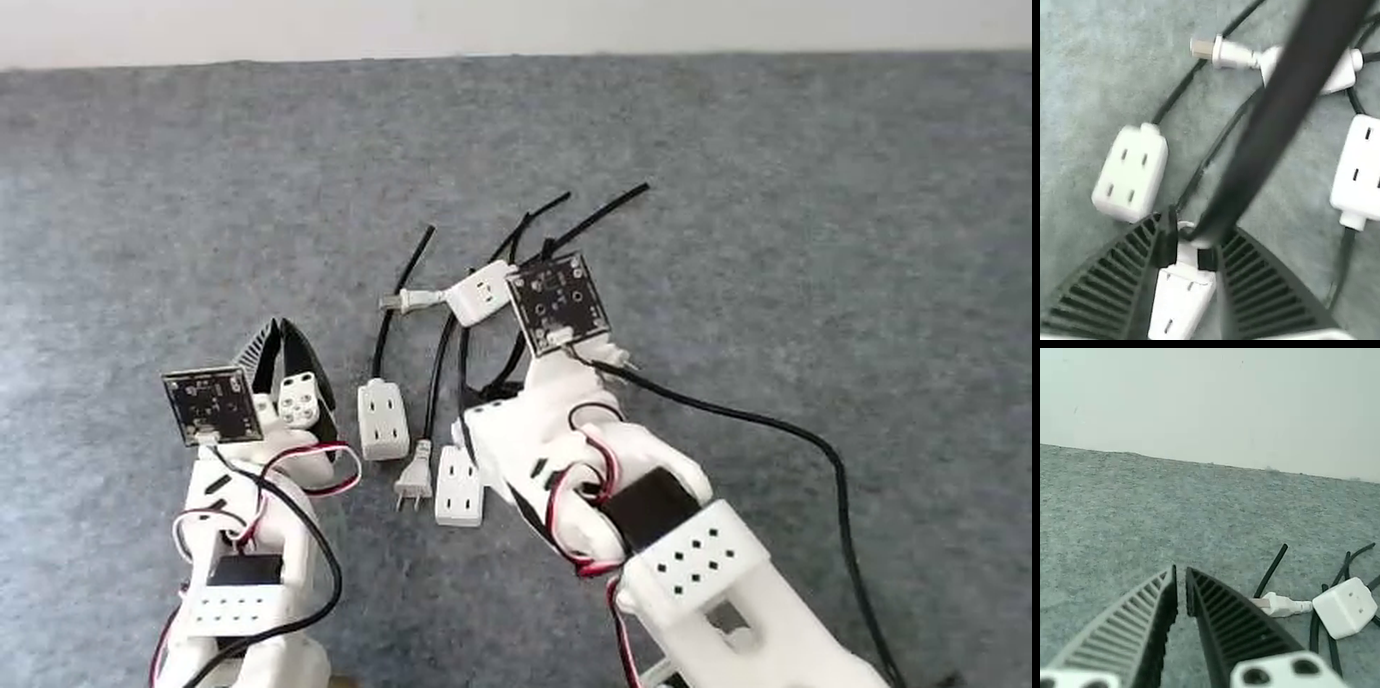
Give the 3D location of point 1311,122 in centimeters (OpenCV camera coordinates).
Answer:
(6.1, -2.9, 23.0)

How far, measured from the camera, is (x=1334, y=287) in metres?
0.197

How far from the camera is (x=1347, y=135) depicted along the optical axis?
0.201 m

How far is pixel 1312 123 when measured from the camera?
0.229m

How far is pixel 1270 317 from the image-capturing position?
3.41 inches

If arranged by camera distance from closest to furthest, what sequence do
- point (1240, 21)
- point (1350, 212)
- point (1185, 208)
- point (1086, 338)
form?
1. point (1086, 338)
2. point (1350, 212)
3. point (1185, 208)
4. point (1240, 21)

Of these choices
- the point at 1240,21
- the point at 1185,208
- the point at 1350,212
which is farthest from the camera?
the point at 1240,21

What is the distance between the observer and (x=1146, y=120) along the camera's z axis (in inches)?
9.80

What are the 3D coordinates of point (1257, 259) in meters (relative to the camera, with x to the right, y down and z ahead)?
(0.013, 0.024, 0.104)

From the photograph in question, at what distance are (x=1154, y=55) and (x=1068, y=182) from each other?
0.102 m

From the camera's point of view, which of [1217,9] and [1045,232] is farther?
[1217,9]

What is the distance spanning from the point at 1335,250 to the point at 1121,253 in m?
0.136

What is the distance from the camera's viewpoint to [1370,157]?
0.194 meters

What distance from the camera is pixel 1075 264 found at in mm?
227

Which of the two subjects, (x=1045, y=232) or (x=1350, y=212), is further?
(x=1045, y=232)

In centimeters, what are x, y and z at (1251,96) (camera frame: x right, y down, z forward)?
(2.6, -4.6, 24.0)

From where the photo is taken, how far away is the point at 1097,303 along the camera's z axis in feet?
0.293

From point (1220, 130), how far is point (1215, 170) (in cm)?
2.6

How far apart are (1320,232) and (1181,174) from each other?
86 mm

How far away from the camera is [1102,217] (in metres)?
0.233

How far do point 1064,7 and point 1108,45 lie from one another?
0.054 m

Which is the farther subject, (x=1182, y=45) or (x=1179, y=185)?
(x=1182, y=45)

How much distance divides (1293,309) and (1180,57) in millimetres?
207
